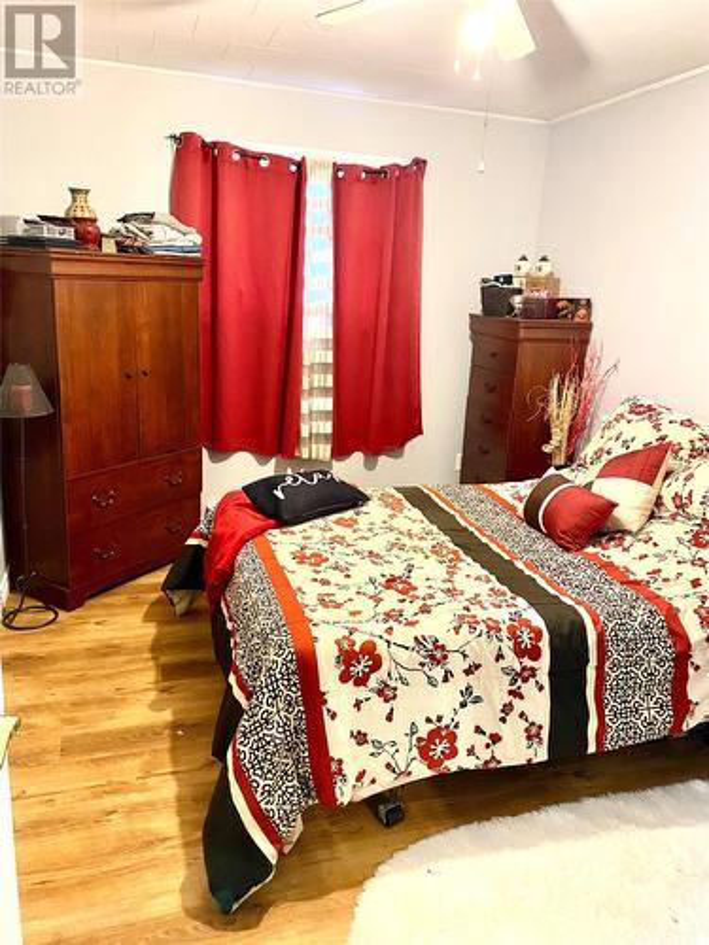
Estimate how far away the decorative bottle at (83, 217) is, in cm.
291.8
